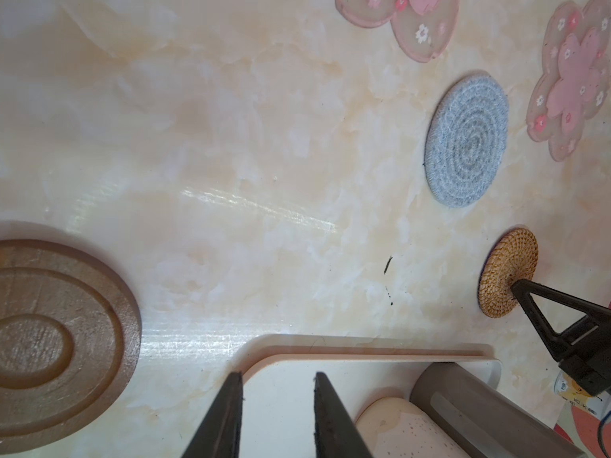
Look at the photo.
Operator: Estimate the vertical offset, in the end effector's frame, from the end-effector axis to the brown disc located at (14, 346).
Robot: It's 24 mm down.
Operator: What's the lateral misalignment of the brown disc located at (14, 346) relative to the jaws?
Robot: 137 mm left, approximately.
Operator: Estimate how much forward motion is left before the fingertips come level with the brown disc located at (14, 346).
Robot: Approximately 40 mm.
